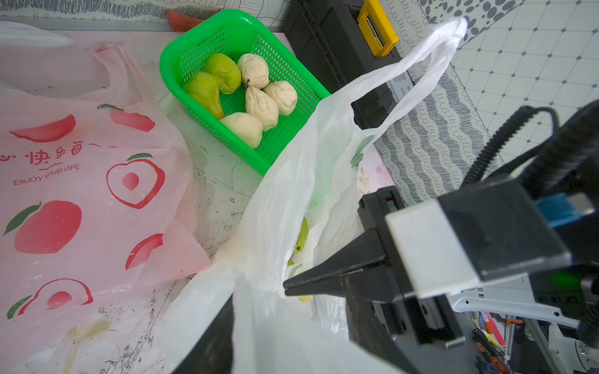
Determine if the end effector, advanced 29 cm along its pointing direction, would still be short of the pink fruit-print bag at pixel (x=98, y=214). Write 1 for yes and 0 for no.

0

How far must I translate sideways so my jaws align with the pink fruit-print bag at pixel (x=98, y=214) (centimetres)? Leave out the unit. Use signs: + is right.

-22.7

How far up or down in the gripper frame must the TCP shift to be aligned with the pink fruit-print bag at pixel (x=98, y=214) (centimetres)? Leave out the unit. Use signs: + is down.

5.4

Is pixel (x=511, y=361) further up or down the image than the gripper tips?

down

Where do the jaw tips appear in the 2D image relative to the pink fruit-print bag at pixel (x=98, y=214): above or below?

below

